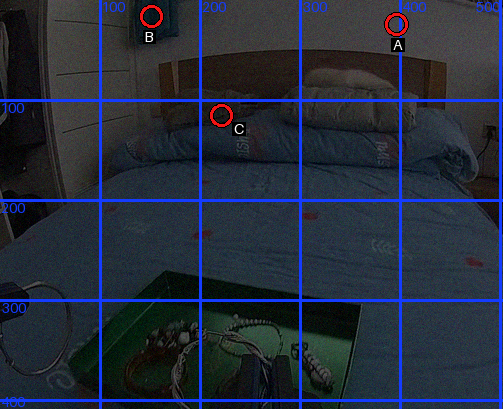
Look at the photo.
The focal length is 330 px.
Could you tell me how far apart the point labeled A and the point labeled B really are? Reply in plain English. The distance is about 135.8 cm.
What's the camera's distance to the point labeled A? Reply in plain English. About 146.0 cm.
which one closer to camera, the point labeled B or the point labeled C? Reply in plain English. Looks like the point labeled C.
